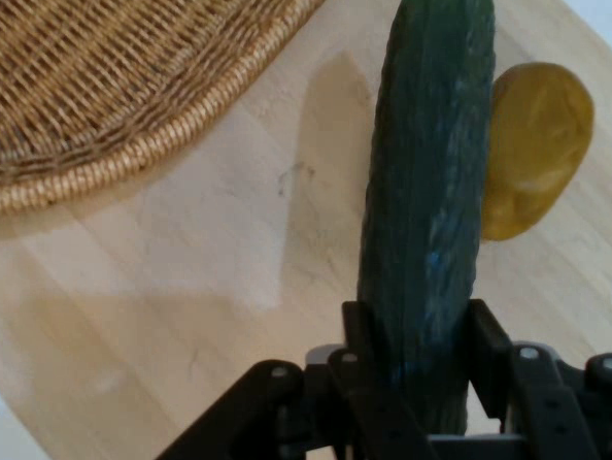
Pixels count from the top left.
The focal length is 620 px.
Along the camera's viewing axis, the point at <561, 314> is 30.8 cm out.
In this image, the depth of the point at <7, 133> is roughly 28.5 cm.
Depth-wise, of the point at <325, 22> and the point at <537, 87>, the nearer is the point at <537, 87>.
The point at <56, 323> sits 27.2 cm from the camera.
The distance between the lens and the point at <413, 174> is 16.9 cm.
